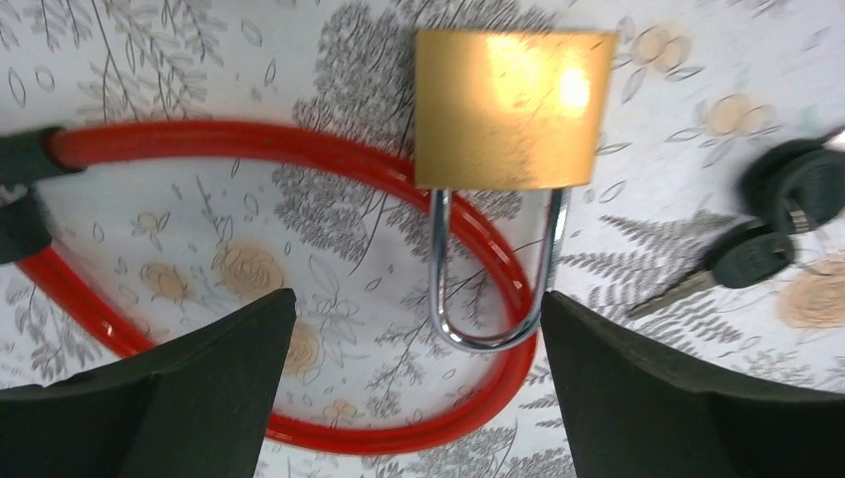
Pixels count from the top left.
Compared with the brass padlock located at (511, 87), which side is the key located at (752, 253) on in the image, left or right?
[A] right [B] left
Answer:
[A]
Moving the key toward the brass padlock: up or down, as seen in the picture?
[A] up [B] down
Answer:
[A]
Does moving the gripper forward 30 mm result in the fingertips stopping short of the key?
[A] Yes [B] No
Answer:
[B]
